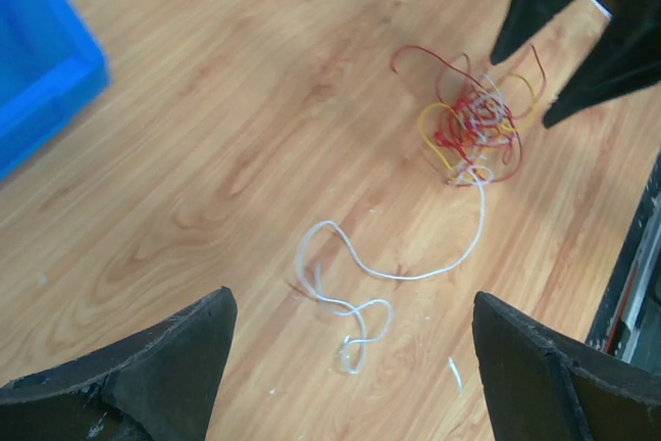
> What forward distance along the tool axis separates the fingertips from the blue divided bin at pixel (9, 58)? I need it in inches. Return JSON.
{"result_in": 9}
